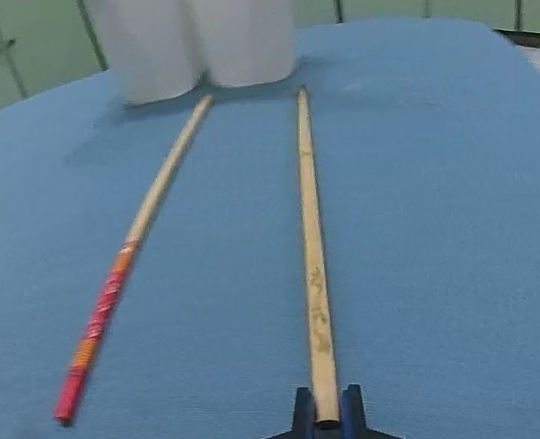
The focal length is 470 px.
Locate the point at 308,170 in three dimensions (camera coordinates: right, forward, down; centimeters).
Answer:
(1.7, 21.1, -2.2)

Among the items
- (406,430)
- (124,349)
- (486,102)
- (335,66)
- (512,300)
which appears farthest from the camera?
(335,66)

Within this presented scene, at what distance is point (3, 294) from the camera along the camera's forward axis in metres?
0.21

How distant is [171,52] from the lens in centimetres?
31.7

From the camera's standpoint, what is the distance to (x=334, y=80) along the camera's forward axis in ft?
0.99

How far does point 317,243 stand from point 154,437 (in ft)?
0.29

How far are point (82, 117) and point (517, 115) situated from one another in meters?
0.33

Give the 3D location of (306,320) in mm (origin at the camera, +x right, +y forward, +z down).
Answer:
(12, 154, 34)

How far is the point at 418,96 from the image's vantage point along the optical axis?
264 millimetres

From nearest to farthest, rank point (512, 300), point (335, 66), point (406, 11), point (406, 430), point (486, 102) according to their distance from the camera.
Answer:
point (406, 430) < point (512, 300) < point (486, 102) < point (335, 66) < point (406, 11)

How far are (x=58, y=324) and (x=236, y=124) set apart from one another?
0.16 metres

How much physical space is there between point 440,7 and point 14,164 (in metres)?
1.72

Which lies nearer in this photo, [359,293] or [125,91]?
[359,293]

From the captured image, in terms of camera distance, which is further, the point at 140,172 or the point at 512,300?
the point at 140,172

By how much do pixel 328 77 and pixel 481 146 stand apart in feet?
0.43

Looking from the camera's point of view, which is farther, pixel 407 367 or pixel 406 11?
pixel 406 11

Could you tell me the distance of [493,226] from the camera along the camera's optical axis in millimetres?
169

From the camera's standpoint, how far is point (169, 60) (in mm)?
320

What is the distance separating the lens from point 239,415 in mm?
131

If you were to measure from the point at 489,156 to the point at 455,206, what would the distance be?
4.4cm

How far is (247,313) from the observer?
0.16 meters

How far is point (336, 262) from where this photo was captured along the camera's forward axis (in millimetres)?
172

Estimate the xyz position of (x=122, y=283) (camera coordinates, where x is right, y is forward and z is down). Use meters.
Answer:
(-0.063, 0.188, 0.026)
